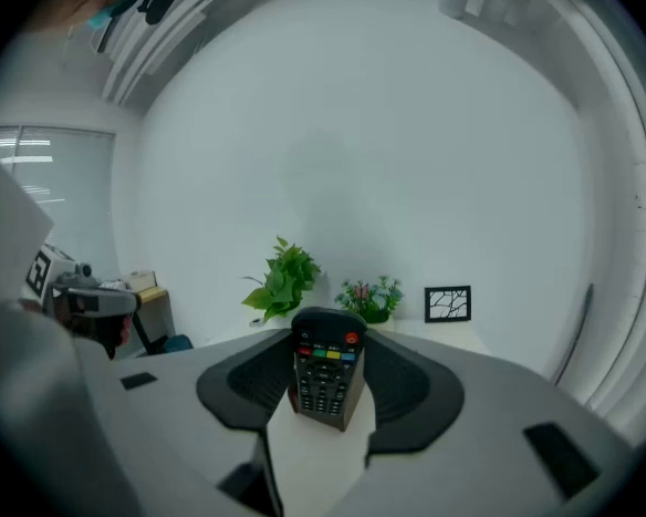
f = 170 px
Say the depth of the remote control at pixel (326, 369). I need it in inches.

4.2 in.

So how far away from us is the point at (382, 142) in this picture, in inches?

16.8 in.

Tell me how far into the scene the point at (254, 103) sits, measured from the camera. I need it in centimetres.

52.1 cm.

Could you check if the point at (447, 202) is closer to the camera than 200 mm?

Nope.

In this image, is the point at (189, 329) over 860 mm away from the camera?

Yep.

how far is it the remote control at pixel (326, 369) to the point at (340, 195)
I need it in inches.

19.4 in.

